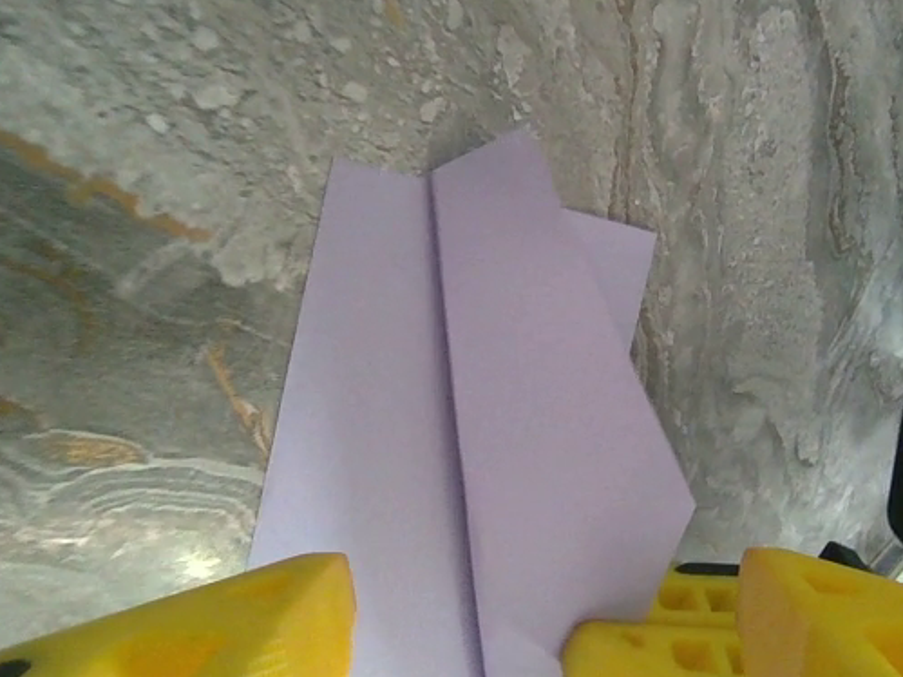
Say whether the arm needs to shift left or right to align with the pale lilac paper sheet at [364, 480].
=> Pretty sure it's left.
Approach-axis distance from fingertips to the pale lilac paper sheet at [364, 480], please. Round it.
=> Estimated 5 centimetres.
